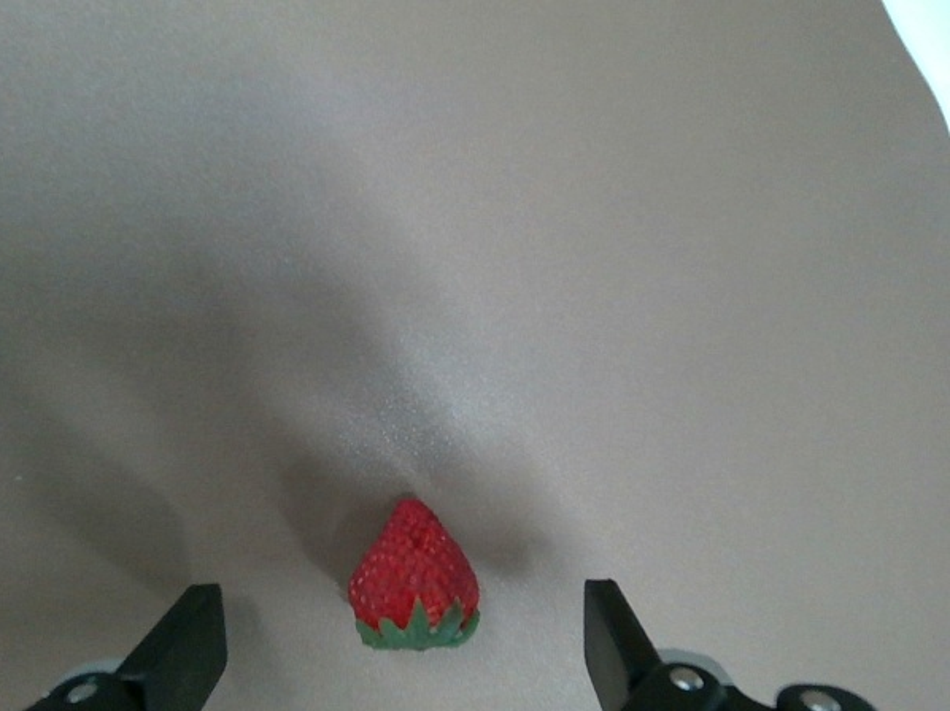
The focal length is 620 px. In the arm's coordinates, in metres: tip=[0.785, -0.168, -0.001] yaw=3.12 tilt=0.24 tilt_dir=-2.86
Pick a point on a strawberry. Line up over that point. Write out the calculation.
Strawberry: pixel (415, 594)
Spot straight below the gripper: (405, 606)
Offset right in the picture: about -0.002 m
Offset up in the picture: about 0.014 m
Picture right, in the arm's axes = (cos(yaw), sin(yaw)) = (cos(3.12), sin(3.12)) = (-1.000, 0.022)
Picture up, in the arm's axes = (-sin(yaw), cos(yaw)) = (-0.022, -1.000)
Move = offset right * picture right + offset up * picture up = -0.002 * (-1.000, 0.022) + 0.014 * (-0.022, -1.000) = (0.002, -0.014) m
Goal = tip + move = (0.785, -0.168) + (0.002, -0.014) = (0.787, -0.182) m
Distance to move = sqrt(0.002^2 + (-0.014)^2) = 0.014 m
Already lined up (within 0.02 m)? 0.014 < 0.02, so yes
